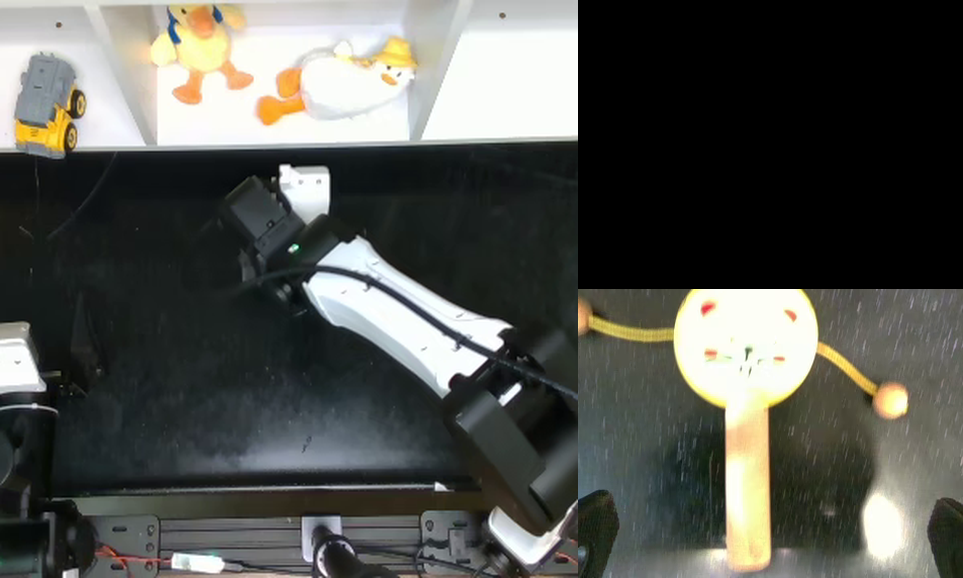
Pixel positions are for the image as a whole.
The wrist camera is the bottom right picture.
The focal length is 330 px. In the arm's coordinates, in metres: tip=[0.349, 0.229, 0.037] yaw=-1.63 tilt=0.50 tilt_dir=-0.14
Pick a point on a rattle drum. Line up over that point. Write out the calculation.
Rattle drum: pixel (746, 340)
Going straight down, the gripper lands at: (772, 488)
Error right in the picture ≈ -0.011 m
Error up in the picture ≈ 0.051 m
Picture right, in the arm's axes = (cos(yaw), sin(yaw)) = (cos(-1.63), sin(-1.63)) = (-0.059, -0.998)
Picture up, in the arm's axes = (-sin(yaw), cos(yaw)) = (0.998, -0.059)
Move = error right × picture right + error up × picture up = -0.011 × (-0.059, -0.998) + 0.051 × (0.998, -0.059) = (0.052, 0.008) m
Target = tip + move = (0.349, 0.229) + (0.052, 0.008) = (0.401, 0.237) m
Length of the move = √(0.052² + 0.008²) = 0.053 m
Lined up to begin with (within 0.02 m)? 0.053 ≥ 0.02, so no
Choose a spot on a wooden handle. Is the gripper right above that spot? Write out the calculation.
Wooden handle: pixel (747, 487)
Going straight down, the gripper lands at: (772, 488)
Error right in the picture ≈ -0.009 m
Error up in the picture ≈ 0.000 m
Picture right, in the arm's axes = (cos(yaw), sin(yaw)) = (cos(-1.63), sin(-1.63)) = (-0.059, -0.998)
Picture up, in the arm's axes = (-sin(yaw), cos(yaw)) = (0.998, -0.059)
Move = error right × picture right + error up × picture up = -0.009 × (-0.059, -0.998) + 0.000 × (0.998, -0.059) = (0.001, 0.009) m
Target = tip + move = (0.349, 0.229) + (0.001, 0.009) = (0.350, 0.238) m
Length of the move = √(0.001² + 0.009²) = 0.009 m
Lined up (within 0.02 m)? 0.009 < 0.02, so yes
